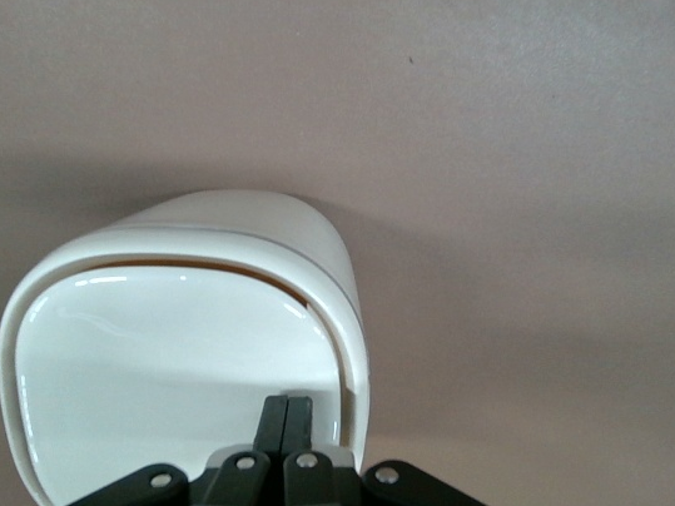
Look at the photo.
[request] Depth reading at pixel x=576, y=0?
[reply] 0.245 m, roughly.
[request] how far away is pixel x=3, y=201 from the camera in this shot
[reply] It's 0.276 m away.
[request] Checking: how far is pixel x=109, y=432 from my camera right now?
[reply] Looks like 0.161 m.
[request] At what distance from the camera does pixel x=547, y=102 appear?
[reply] Pixel x=547, y=102 sits about 0.259 m away.
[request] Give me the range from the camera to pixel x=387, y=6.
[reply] 0.246 m from the camera.
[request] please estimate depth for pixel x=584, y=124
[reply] Maybe 0.263 m.
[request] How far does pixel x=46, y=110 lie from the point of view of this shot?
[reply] Looks like 0.261 m.
